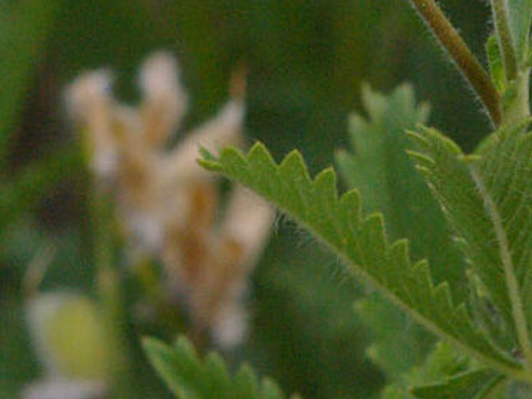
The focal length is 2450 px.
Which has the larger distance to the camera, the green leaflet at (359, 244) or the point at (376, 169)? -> point at (376, 169)
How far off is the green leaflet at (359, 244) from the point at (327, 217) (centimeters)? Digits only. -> 0.3
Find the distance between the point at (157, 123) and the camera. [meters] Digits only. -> 0.249
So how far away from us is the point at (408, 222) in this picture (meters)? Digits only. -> 0.190
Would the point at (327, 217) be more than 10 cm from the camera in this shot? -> Yes.
